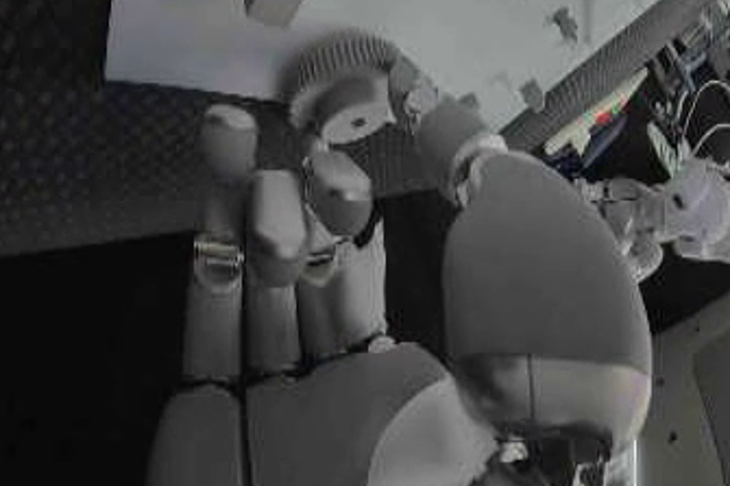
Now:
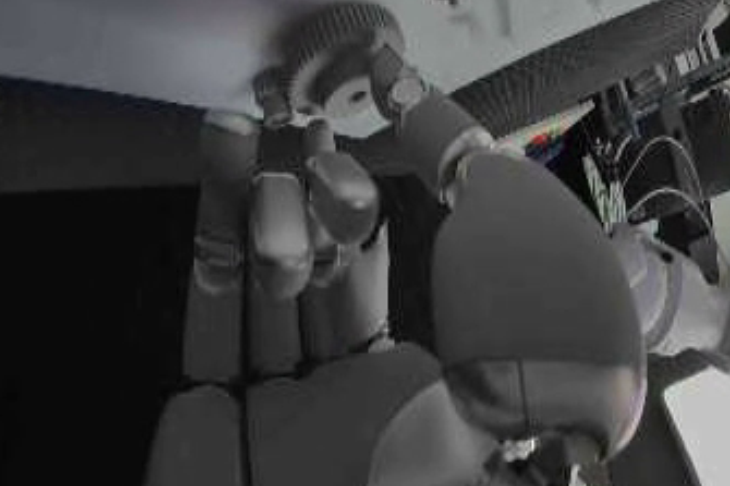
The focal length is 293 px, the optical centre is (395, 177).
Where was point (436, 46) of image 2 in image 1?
[548, 62]
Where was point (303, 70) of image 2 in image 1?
moved
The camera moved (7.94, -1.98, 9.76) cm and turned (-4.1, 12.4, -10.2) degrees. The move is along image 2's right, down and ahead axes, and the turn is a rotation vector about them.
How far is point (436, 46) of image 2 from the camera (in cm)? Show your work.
Same point in image 1: (548, 62)
Lens distortion: too large to triangulate
Estimated depth ≈ 17.5 cm
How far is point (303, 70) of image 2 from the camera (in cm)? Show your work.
Same point in image 1: it moved, so can't triangulate
Estimated depth ≈ 11.4 cm
